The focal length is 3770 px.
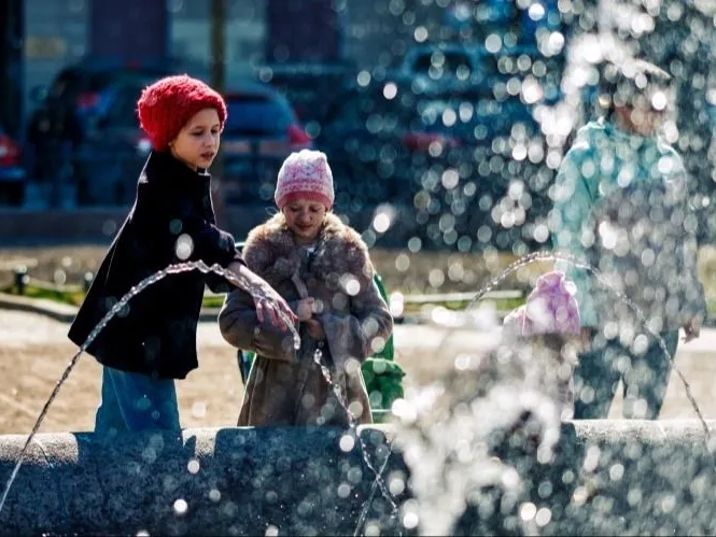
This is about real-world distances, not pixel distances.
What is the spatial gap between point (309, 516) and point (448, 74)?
42899 millimetres

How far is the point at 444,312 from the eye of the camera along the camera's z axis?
82.6 feet

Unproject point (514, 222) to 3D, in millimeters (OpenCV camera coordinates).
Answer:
(1583, -469, 38250)

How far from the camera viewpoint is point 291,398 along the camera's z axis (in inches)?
461

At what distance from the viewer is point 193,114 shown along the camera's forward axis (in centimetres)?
1133

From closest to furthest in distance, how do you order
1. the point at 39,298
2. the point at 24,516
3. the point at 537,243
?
the point at 24,516, the point at 39,298, the point at 537,243

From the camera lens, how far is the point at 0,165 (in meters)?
42.8

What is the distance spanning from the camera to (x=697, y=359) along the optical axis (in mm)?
21625

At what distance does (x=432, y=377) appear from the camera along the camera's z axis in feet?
48.0

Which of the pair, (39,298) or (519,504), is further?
(39,298)

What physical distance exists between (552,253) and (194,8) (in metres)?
55.1

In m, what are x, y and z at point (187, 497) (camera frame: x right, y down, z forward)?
(-0.48, 0.65, 10.68)

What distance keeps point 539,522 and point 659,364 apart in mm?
2606

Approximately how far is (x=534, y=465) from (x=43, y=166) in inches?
1433

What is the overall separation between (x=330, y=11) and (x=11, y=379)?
166 feet

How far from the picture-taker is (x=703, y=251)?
1224 inches

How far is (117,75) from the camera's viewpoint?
1905 inches

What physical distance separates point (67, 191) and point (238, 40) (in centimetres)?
2294

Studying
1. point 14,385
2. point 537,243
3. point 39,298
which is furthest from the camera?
point 537,243

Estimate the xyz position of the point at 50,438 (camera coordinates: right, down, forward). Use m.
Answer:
(-0.87, 0.48, 10.60)

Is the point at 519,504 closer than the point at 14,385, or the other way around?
the point at 519,504

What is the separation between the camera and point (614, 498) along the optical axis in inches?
440

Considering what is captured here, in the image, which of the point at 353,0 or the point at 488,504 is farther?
the point at 353,0
